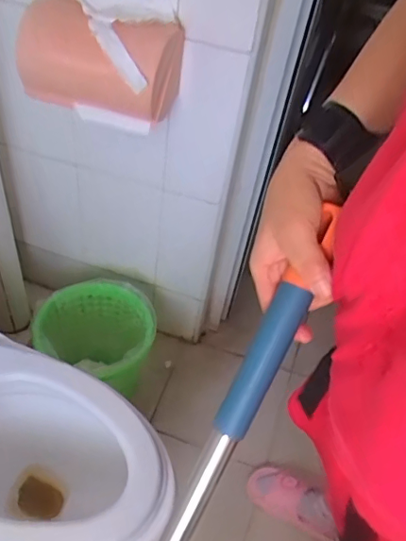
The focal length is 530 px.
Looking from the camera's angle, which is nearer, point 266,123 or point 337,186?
point 337,186

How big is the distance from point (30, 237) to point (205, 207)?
0.48 meters

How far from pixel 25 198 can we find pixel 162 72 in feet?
1.79

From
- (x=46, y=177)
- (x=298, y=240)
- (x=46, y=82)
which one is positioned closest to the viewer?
(x=298, y=240)

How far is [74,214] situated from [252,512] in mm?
856

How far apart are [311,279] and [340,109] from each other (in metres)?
0.14

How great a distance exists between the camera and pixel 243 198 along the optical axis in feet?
3.99

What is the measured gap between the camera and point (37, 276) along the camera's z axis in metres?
1.42

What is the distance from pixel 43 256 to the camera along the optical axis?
1401 millimetres

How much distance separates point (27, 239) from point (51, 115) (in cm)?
33.7

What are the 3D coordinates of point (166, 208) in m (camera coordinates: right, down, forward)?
(-0.085, -0.131, 1.179)

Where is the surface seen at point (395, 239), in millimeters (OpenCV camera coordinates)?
(100, -14, 302)

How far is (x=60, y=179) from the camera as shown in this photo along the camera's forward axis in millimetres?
1297

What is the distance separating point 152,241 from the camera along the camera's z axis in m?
1.33

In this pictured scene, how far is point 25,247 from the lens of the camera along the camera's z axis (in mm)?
1355

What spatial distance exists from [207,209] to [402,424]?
3.053 ft

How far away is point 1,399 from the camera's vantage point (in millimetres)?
906

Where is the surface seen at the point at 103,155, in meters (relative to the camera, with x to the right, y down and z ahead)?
(-0.198, -0.219, 1.047)

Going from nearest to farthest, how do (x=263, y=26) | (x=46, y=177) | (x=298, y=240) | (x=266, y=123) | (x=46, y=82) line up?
(x=298, y=240) < (x=46, y=82) < (x=263, y=26) < (x=266, y=123) < (x=46, y=177)

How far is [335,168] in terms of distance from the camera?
0.45m

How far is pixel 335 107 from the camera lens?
460 mm

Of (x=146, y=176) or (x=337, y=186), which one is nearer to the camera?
(x=337, y=186)

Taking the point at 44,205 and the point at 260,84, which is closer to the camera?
the point at 260,84
